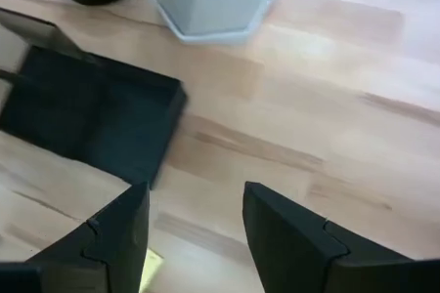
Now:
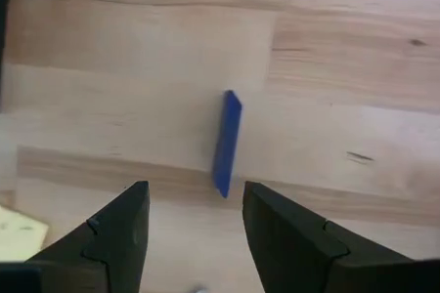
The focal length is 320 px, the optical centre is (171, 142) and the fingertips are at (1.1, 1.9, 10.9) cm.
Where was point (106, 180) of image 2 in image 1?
[204, 241]
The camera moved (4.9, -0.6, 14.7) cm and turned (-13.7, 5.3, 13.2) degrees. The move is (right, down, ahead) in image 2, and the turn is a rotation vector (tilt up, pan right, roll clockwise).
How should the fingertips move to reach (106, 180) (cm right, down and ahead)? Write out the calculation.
Match in image 1: (204, 241)
Lens distortion: small
With the camera's turn undone = (204, 241) rotated by (13.7, -5.3, -13.2) degrees = (186, 155)
Disparity in x = 186 - 106 = 80 px
Pixels from centre = 186 - 171 = 15 px
Depth = (focal length * move right - pixels from centre * move ahead) / disparity = (320 * 4.9 - 15 * 14.7) / 80 = (1568 - 220.5) / 80 = 1347.5 / 80 = 16.8 cm
Right of the camera = (x - centre x) * depth / focal length = (106 - 171) * 16.8 / 320 = -3.4 cm
Down from the camera = (y - centre y) * depth / focal length = (180 - 142) * 16.8 / 320 = 2.0 cm
Offset = (right, down, depth) - fingertips = (-3.4, 2.0, 16.8) - (1.1, 1.9, 10.9) = (-4.5, 0.1, 5.9) cm
Between the fingers? no
